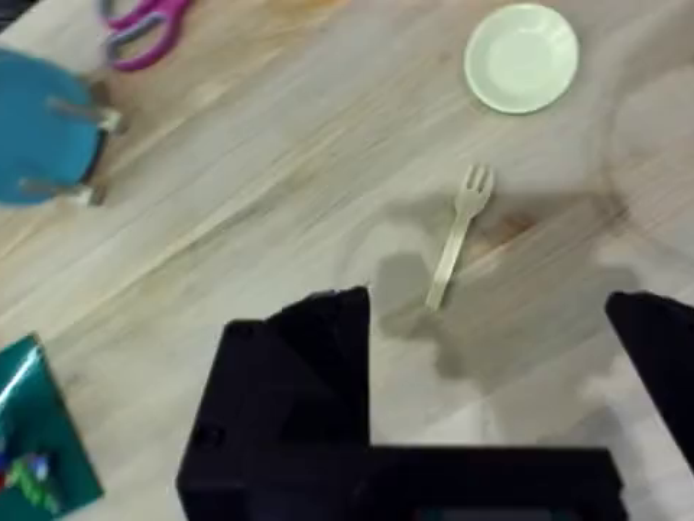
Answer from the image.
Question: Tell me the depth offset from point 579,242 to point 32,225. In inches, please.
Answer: 4.8 inches.

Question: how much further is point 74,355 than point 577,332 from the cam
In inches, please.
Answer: 4.3 inches.

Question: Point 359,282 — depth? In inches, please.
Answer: 16.5 inches.

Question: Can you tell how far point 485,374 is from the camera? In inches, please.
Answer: 15.6 inches.

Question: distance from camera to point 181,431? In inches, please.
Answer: 18.2 inches.

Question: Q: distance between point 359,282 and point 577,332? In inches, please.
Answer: 6.6 inches.

